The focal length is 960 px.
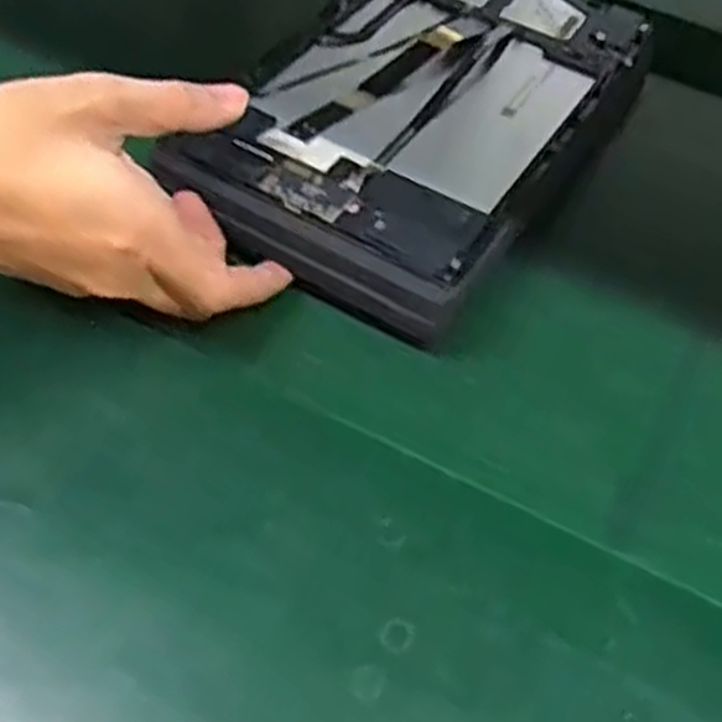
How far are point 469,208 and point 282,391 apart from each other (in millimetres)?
111

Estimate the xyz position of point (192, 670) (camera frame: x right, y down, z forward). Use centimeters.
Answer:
(-5.5, 10.1, 32.7)

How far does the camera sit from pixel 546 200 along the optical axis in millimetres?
455

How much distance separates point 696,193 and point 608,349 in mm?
171

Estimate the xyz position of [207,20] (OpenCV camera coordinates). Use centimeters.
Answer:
(-17.9, -39.7, 111.4)

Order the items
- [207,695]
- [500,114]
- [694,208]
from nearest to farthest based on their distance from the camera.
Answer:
1. [207,695]
2. [500,114]
3. [694,208]

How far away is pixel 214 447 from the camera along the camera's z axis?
375 millimetres

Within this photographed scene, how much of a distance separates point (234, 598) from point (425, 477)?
0.266 ft

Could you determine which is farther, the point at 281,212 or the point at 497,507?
the point at 281,212

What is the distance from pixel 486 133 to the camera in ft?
1.468

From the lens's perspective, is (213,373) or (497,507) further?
(213,373)

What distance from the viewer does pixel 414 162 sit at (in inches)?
16.89

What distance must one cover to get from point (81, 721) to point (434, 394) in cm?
17.3

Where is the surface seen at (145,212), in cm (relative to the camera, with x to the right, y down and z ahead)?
(-7.9, -5.5, 35.8)

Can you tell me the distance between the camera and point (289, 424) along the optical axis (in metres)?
0.381

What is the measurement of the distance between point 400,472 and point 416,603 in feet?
0.165

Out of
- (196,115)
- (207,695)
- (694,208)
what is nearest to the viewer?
(207,695)

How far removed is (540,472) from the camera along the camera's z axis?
1.221 feet

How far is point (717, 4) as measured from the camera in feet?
3.150

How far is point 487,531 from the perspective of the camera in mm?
352

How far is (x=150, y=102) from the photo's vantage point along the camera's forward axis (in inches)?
15.07

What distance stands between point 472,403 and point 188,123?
164 millimetres

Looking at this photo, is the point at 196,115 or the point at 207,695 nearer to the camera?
the point at 207,695
